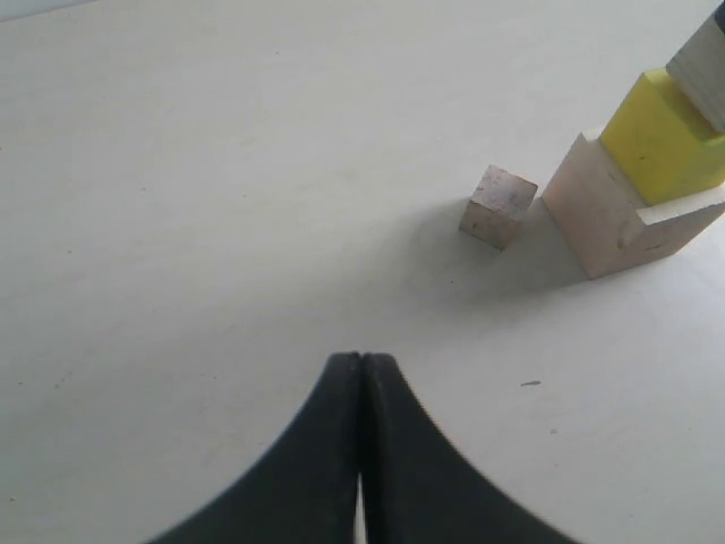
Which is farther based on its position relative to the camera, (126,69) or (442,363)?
(126,69)

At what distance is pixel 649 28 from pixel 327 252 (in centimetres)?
41.0

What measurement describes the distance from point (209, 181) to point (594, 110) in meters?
0.343

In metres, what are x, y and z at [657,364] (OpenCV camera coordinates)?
(0.207, 0.082, 0.392)

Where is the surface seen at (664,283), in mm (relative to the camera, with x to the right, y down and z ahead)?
(229, 28, 423)

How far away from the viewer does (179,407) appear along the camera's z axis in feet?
1.171

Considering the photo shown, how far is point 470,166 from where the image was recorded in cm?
46.6

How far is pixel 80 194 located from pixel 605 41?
49.5 cm

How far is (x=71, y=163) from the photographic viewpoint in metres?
0.442

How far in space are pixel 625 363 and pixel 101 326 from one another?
0.360 metres

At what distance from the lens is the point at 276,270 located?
408 millimetres

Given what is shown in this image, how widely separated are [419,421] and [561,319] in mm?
344

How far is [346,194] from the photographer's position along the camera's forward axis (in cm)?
44.4

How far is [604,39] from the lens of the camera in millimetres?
551

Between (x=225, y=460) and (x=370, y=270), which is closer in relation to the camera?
(x=225, y=460)

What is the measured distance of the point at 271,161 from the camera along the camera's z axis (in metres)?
0.456

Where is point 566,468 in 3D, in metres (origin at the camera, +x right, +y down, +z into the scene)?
(0.130, 0.140, 0.354)

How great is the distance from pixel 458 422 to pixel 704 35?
261 mm

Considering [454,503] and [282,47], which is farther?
[282,47]

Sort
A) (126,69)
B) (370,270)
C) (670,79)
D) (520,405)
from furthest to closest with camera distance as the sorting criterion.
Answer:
1. (126,69)
2. (370,270)
3. (520,405)
4. (670,79)

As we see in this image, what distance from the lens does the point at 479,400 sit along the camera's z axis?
37.1 cm

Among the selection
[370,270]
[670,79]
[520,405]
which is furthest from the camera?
[370,270]

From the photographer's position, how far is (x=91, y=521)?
32.4 cm
